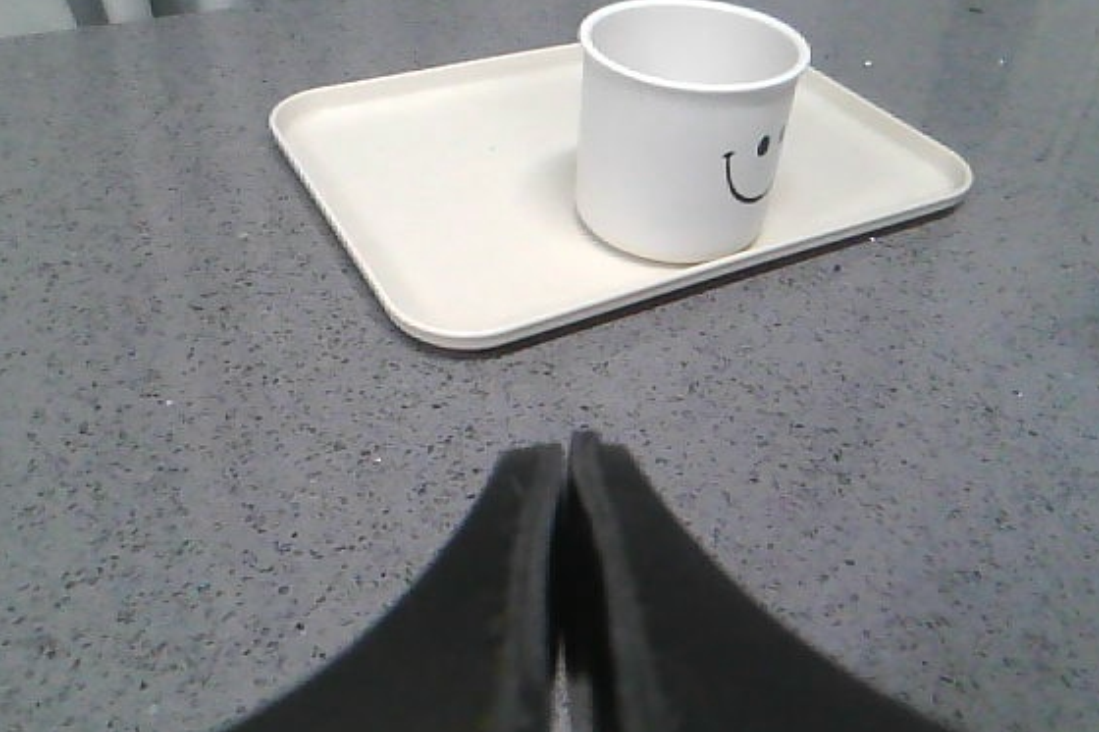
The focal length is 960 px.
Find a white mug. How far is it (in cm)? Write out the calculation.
Position in the image: (672, 128)
Edges: (579, 127), (783, 133)
Span in pixels = sqrt((783 - 579)^2 + (133 - 127)^2) = 204 px
Real span ≈ 8.3 cm
Depth = focal length * real span / span in pixels = 960 * 8.3 / 204 = 39.1 cm
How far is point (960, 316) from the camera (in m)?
0.403
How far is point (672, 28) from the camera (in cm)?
43.4
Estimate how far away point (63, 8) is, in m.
0.576
